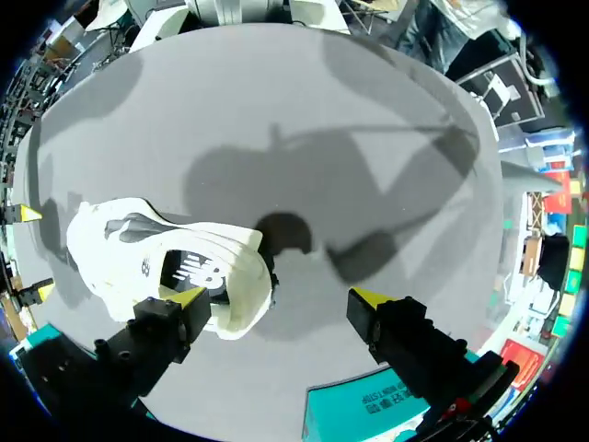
Q: What is the true 3D distance from point x=349, y=343 to point x=195, y=71 in inches? Reply in plain English.
A: Best guess: 17.9 in.
Q: Compute the depth of point x=157, y=157 in camera coordinates. [inches] Reply in plain English.
A: Maybe 7.6 in.
Q: Checking: how far is point x=234, y=181 from my camera right now in inches? Reply in plain English.
A: 8.3 in from the camera.
Q: What distance is point x=349, y=343 from the camera at in inches? Reply in plain English.
A: Looks like 9.6 in.
Q: distance from camera to point x=195, y=71 in inches? Reply in plain English.
A: Its depth is about 7.4 in.
Q: how far away is point x=242, y=339 from the camera in this shot
[inches] Reply in plain English.
A: Approximately 8.8 in.
Q: Camera distance of point x=419, y=280 in inches? Reply in plain English.
A: Depth: 10.0 in.
Q: Let me know the depth of point x=335, y=226. [inches] Reply in plain English.
A: Maybe 9.0 in.
